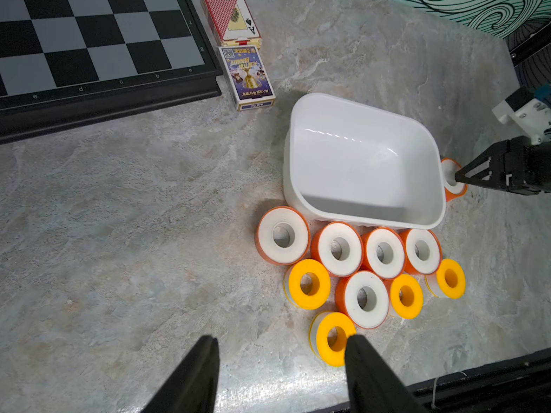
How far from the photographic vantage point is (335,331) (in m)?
0.311

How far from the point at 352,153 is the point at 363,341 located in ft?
1.144

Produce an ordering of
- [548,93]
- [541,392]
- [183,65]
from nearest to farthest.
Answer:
[183,65]
[548,93]
[541,392]

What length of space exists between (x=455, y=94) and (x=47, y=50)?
70.3cm

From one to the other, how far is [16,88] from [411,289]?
521 mm

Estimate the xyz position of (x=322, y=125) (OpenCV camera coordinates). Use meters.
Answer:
(0.074, -0.120, 0.372)

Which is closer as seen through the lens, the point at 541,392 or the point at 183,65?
the point at 183,65

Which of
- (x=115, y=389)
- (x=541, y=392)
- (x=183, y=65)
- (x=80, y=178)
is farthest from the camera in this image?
(x=541, y=392)

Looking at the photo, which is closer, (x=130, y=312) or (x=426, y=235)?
(x=130, y=312)

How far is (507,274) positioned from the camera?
42.1 cm

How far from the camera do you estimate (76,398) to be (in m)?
0.233

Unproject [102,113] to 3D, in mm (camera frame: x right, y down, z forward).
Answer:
(-211, -107, 296)

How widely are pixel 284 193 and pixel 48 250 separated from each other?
275mm

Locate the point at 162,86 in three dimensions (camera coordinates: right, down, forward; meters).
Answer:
(-0.138, -0.137, 0.294)

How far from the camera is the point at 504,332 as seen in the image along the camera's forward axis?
39.1cm

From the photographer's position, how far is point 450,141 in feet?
1.554

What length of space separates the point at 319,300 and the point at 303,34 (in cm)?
43.2

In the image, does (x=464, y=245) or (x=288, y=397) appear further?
(x=464, y=245)

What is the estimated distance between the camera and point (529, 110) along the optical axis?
35.7 cm

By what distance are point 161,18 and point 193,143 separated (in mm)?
152

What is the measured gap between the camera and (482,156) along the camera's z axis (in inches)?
15.20

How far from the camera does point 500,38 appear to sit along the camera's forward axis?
64.0 centimetres

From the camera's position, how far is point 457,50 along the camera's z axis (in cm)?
56.8
